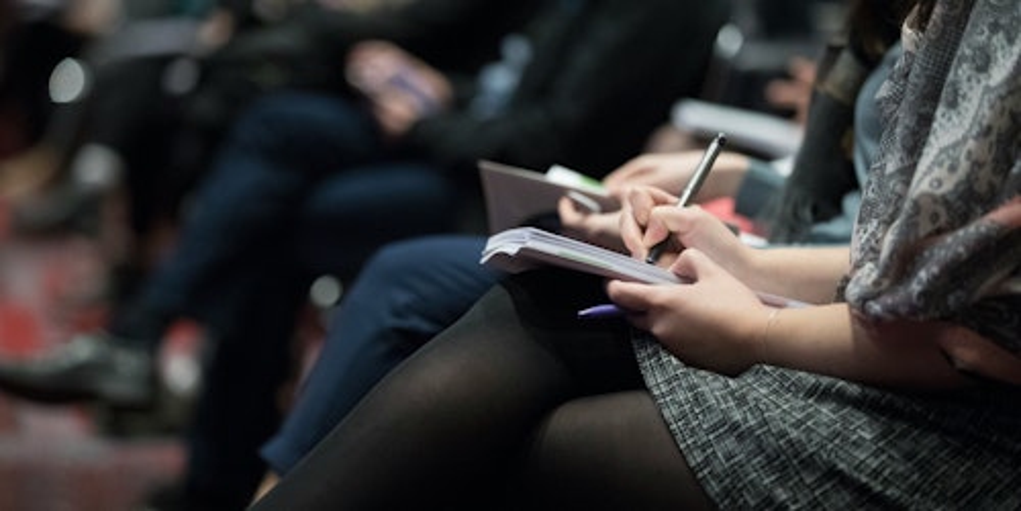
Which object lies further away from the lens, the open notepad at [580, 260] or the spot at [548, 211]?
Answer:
The spot at [548, 211] is more distant.
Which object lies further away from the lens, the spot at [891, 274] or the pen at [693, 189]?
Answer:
The pen at [693, 189] is more distant.
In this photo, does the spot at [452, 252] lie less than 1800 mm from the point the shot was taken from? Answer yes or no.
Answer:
No
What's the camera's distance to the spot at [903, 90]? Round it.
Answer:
Its depth is about 199 cm.
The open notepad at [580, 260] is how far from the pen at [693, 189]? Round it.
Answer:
They're about 23 cm apart.
